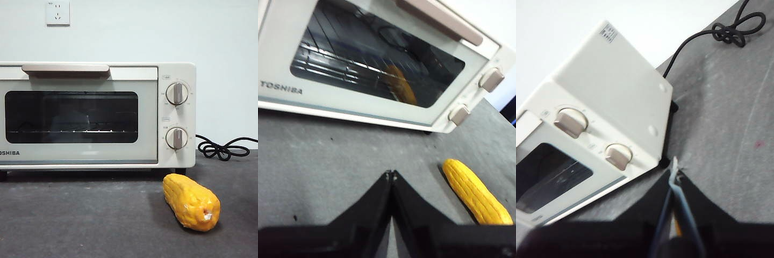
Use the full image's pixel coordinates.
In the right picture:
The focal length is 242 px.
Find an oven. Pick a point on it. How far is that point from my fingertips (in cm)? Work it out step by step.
Where the fingertips would meet: at (674, 174), depth ≈ 13.4 cm
Oven: at (616, 75), depth ≈ 35.3 cm
Ahead = object depth − fingertip depth = 35.3 − 13.4 = 21.9 cm
Right of the fingertips ≈ -8.4 cm
Down from the fingertips ≈ -10.3 cm
Straight-line distance = √(ahead² + right² + down²) = √(21.9² + (-8.4)² + (-10.3)²) = 25.6 cm
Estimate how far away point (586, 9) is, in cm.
66.8
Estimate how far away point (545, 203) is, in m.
0.44
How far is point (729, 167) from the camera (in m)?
0.28
